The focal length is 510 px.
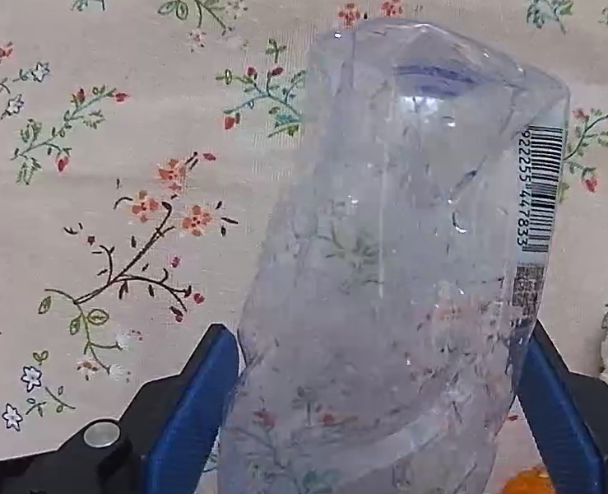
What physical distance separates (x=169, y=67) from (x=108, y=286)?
0.09 meters

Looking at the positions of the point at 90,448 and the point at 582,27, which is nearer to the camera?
the point at 90,448

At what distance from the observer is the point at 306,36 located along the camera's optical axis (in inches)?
7.32

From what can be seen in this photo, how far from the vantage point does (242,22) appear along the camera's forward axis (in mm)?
188

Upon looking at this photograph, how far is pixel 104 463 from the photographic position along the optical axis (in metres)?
0.07

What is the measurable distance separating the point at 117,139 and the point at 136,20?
5.5 cm

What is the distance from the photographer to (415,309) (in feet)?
0.30

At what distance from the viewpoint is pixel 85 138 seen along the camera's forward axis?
17.9 centimetres

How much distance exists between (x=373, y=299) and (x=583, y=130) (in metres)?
0.14

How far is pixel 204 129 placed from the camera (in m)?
0.18

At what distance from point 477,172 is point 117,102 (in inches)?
5.74

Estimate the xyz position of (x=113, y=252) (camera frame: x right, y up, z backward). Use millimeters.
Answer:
(-67, -3, -169)

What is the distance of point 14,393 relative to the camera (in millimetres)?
158

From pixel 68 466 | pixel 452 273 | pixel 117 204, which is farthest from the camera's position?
pixel 117 204

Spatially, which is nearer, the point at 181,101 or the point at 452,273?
the point at 452,273

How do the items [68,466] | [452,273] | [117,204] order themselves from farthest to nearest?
[117,204] → [452,273] → [68,466]

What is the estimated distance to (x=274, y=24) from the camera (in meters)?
0.19

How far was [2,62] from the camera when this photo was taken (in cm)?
19.0

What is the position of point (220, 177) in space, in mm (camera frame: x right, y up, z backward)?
(-29, 24, -174)

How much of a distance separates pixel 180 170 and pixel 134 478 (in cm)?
12.2

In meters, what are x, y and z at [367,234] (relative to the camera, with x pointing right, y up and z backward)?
(0.012, 0.002, -0.093)

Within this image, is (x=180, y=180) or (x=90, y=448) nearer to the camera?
(x=90, y=448)
